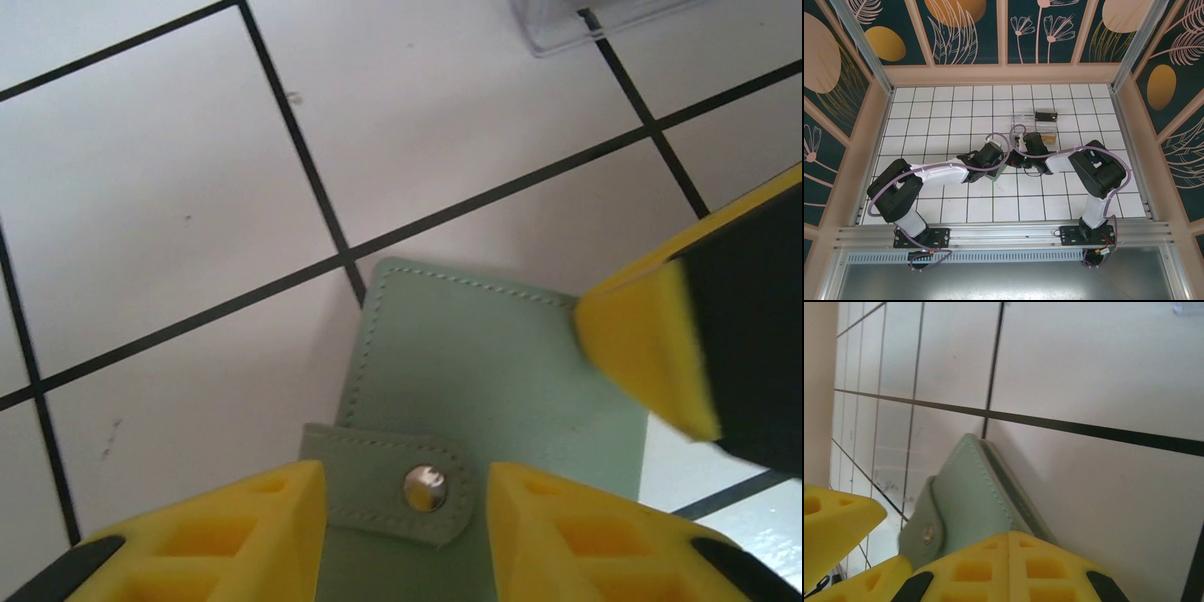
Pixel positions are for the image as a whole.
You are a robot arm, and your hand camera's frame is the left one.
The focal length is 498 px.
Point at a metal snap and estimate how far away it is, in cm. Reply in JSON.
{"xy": [426, 486], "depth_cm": 11.5}
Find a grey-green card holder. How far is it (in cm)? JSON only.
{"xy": [502, 363], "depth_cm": 12.6}
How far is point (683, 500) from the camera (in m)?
0.13
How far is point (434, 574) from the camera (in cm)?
11.4
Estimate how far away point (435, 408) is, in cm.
12.5
